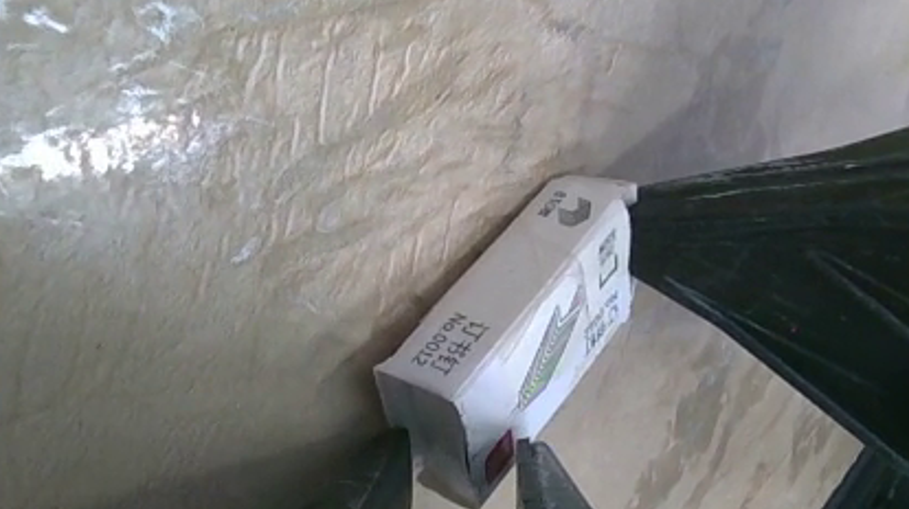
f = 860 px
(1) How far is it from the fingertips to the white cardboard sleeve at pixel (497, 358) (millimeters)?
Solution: 22
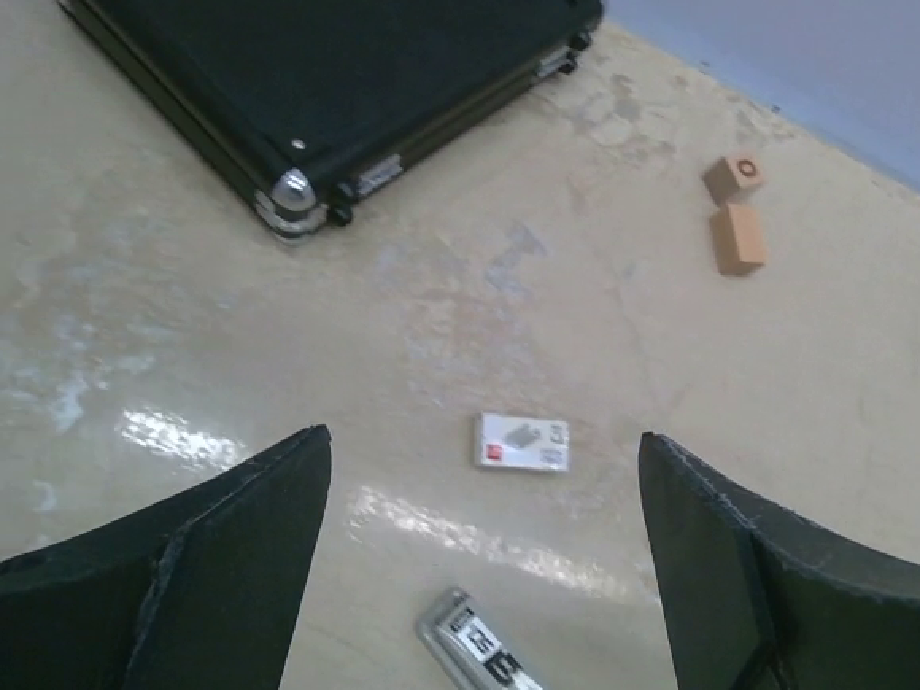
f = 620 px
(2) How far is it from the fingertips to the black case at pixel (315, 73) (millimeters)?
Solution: 282
